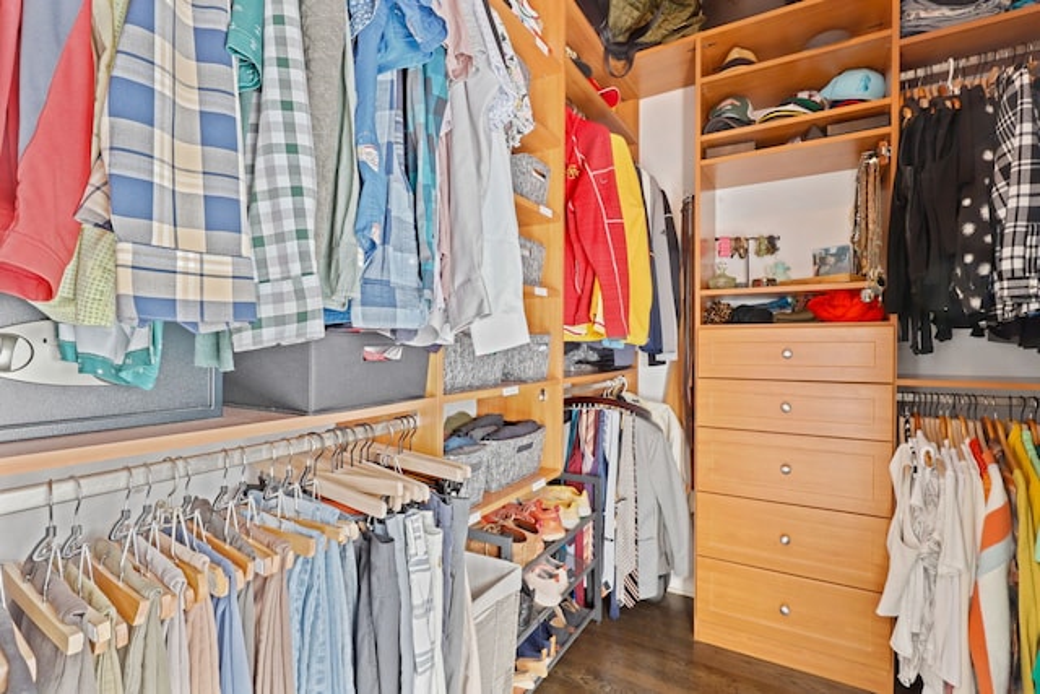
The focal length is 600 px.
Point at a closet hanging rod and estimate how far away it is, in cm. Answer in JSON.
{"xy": [970, 62], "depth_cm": 188.2}
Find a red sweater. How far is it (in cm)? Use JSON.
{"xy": [593, 229], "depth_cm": 193.2}
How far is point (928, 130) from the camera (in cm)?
178.1
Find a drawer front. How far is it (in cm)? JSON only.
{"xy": [798, 353], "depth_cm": 198.8}
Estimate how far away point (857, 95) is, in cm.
193.2
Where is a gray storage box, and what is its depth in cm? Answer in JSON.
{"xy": [325, 374], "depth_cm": 117.3}
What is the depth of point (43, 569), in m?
0.887
